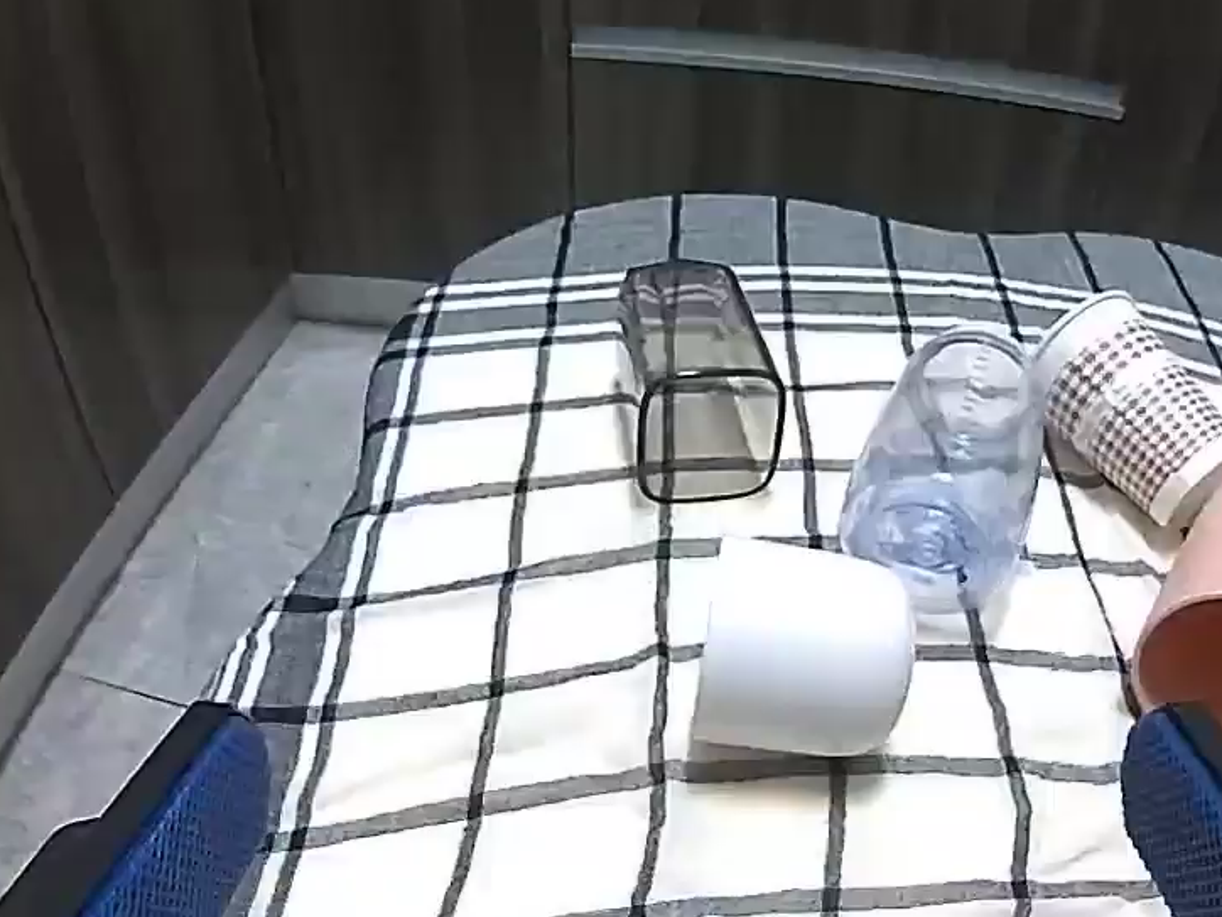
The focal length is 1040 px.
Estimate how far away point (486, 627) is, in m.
0.37
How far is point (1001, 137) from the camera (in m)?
1.05
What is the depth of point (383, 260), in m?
1.26
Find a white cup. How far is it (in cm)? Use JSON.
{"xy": [805, 661], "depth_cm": 30.0}
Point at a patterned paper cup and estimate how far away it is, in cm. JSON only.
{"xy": [1124, 402], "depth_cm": 41.4}
